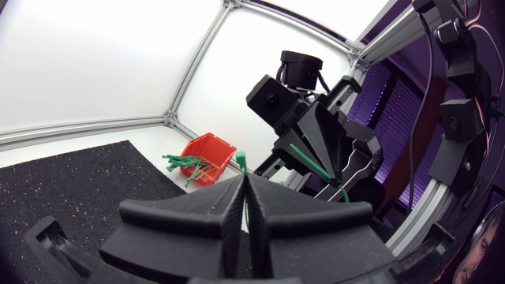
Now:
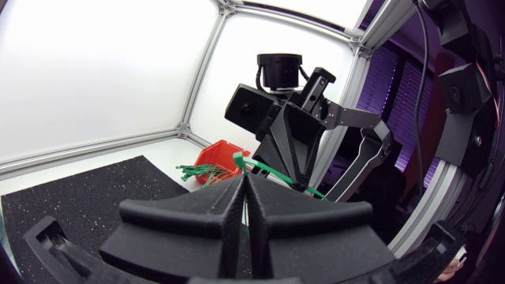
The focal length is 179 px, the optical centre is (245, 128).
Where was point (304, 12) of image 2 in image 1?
[309, 17]
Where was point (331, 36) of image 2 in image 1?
[332, 45]
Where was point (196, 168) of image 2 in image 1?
[183, 159]
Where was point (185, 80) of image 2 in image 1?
[179, 68]
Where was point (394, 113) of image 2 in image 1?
[379, 126]
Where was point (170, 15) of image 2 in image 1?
[175, 0]
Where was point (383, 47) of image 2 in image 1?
[378, 63]
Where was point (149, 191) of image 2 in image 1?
[133, 178]
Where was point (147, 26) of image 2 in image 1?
[151, 7]
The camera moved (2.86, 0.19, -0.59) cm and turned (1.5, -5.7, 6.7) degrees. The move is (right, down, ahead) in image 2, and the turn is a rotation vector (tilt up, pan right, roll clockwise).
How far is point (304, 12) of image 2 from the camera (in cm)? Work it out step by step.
Same point in image 1: (309, 17)
Lens distortion: too large to triangulate
Estimated depth ≈ 64.1 cm
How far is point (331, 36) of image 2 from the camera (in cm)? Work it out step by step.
Same point in image 1: (332, 45)
Lens distortion: too large to triangulate
Estimated depth ≈ 67.0 cm
